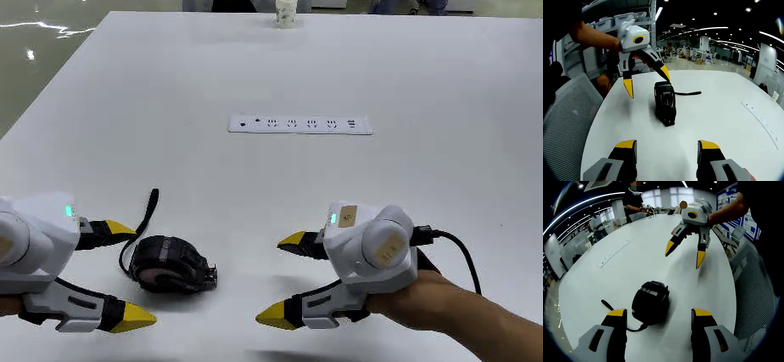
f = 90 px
Give me the range from the camera to point (x=608, y=116). Reply in plain English.
Roughly 9.2 inches from the viewpoint.

How distant is point (x=621, y=124) from the case seen at (x=665, y=98)? Reply in plain English.
Just about 5.5 inches.

Length of the straight line joining point (x=696, y=156) and point (x=621, y=100)? Reply in plain English.
~12.0 inches

What's farther from the viewpoint: the case seen at (x=665, y=98) or point (x=639, y=109)? Reply in plain English.
My answer is point (x=639, y=109).

Looking at this photo, what's the depth of point (x=696, y=156)? Reply in plain English.
5.1 inches.

Depth to point (x=596, y=120), please. Reply in plain English.
I'd estimate 8.4 inches.

